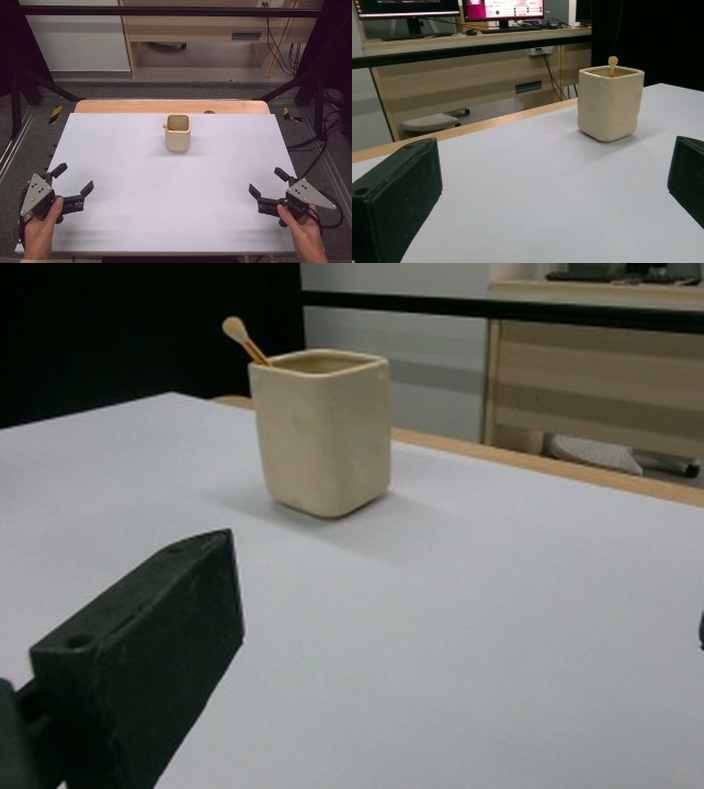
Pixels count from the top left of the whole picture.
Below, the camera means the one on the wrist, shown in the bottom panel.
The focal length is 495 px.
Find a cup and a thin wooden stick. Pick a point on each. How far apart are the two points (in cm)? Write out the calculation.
Cup: at (325, 429), depth ≈ 32.4 cm
Thin wooden stick: at (244, 338), depth ≈ 33.1 cm
Difference across the image ≈ 8.5 cm
Depth difference = 33.1 - 32.4 = 0.7 cm
Distance = √(difference across the image² + depth difference²) = √(8.5² + 0.7²) = 8.5 cm
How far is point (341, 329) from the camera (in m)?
1.747
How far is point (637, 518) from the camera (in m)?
0.373
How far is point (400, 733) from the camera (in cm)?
20.0
